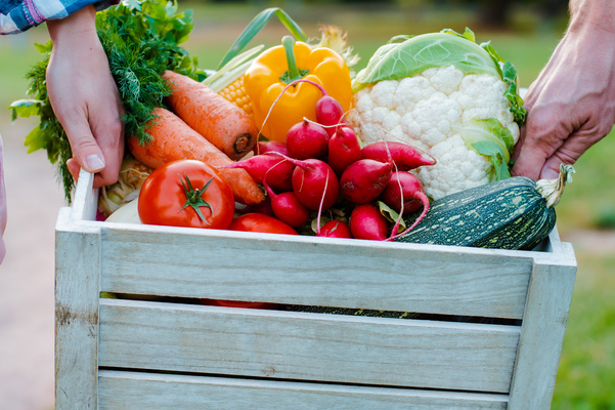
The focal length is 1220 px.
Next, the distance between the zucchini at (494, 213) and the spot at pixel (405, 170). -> Approx. 0.090 m.
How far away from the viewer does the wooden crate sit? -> Approx. 0.887 m.
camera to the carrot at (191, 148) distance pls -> Approx. 1.032 m.
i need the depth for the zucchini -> Approx. 0.941 m.
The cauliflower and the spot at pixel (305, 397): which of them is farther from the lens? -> The cauliflower.
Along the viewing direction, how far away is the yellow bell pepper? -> Approx. 1.063 m.
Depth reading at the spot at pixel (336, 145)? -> Approx. 0.961 m.
